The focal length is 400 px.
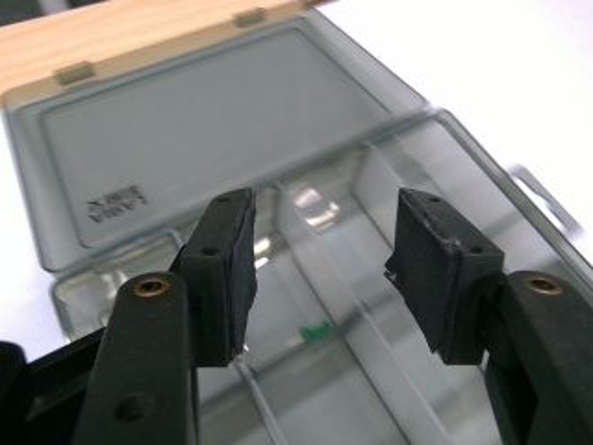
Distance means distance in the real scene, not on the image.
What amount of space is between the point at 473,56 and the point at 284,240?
0.199 meters

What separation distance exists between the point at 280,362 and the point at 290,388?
12mm

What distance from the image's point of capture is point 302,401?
0.173 m

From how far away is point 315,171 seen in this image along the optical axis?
190mm

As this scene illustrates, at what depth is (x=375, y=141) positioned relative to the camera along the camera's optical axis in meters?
0.198

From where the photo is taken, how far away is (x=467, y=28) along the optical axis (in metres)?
0.296

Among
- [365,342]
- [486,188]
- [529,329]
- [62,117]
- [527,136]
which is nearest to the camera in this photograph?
[529,329]

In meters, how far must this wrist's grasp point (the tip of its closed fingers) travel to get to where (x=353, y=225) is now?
0.103

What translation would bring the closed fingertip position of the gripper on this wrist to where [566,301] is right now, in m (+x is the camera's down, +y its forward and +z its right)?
(0.011, -0.044, 0.035)

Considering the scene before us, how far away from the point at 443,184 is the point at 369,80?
0.246 feet

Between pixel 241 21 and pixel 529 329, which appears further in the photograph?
pixel 241 21

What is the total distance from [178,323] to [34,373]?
0.077ft

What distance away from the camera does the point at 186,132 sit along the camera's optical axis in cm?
22.1

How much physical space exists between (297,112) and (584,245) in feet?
0.583

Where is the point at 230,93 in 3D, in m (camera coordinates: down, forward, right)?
(-0.076, 0.237, -0.039)

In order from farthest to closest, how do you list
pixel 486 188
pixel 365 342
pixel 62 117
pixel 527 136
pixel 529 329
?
pixel 527 136, pixel 62 117, pixel 486 188, pixel 365 342, pixel 529 329

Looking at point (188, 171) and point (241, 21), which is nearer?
point (188, 171)

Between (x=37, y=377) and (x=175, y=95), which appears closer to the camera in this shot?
(x=37, y=377)

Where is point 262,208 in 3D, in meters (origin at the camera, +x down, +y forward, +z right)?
(-0.007, 0.191, -0.016)

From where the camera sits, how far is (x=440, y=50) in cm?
28.2

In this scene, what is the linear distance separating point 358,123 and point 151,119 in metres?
0.116

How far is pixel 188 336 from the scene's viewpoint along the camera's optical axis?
6.3 centimetres

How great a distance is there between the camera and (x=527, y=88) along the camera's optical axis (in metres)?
0.274

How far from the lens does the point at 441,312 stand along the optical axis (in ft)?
0.275

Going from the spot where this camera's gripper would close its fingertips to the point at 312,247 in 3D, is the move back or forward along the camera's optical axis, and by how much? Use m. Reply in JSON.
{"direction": "forward", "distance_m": 0.061}

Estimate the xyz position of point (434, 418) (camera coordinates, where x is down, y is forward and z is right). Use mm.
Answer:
(68, 139, 48)

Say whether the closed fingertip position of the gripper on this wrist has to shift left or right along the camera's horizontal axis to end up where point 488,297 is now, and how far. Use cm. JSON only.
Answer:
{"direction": "right", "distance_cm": 2.6}
